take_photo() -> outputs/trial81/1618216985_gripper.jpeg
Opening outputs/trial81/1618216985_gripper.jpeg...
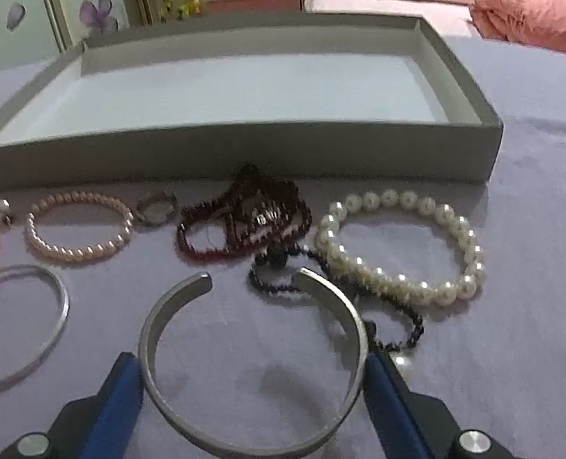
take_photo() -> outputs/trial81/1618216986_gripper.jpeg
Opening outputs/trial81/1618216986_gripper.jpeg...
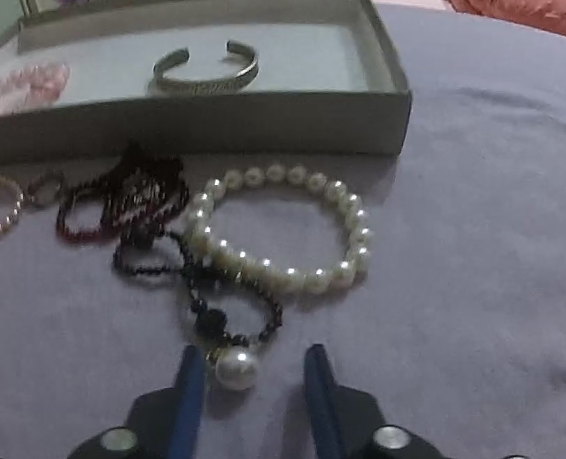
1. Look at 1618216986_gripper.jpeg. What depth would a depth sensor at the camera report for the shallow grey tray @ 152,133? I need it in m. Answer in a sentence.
The camera sees the shallow grey tray @ 152,133 at a depth of 0.194 m.
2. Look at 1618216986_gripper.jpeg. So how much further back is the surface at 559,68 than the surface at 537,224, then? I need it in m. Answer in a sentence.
Relative to the surface at 537,224, the surface at 559,68 is further back by 0.127 m.
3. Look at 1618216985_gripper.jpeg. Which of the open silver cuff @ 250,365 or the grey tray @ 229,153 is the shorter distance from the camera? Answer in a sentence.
In the comparison between the open silver cuff @ 250,365 and the grey tray @ 229,153, the closer to the camera is the open silver cuff.
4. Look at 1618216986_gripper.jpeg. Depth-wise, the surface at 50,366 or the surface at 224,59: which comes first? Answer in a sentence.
For the surface at 50,366 versus the surface at 224,59, closer to the camera is the surface at 50,366.
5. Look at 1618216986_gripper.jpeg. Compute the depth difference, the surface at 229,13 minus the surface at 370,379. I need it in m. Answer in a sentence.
The depth gap between the surface at 370,379 and the farther surface at 229,13 is 0.204 m.
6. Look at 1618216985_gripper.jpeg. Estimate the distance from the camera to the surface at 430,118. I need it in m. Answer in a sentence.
By my estimate, the surface at 430,118 is 0.261 m from the camera.
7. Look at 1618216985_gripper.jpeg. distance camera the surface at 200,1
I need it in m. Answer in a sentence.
The z-distance from the camera to the surface at 200,1 is 1.810 m.
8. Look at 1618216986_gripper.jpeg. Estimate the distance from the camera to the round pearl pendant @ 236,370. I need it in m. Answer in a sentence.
The camera is separated from the round pearl pendant @ 236,370 by 0.122 m.
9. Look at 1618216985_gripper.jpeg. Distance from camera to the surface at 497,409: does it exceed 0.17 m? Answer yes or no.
no
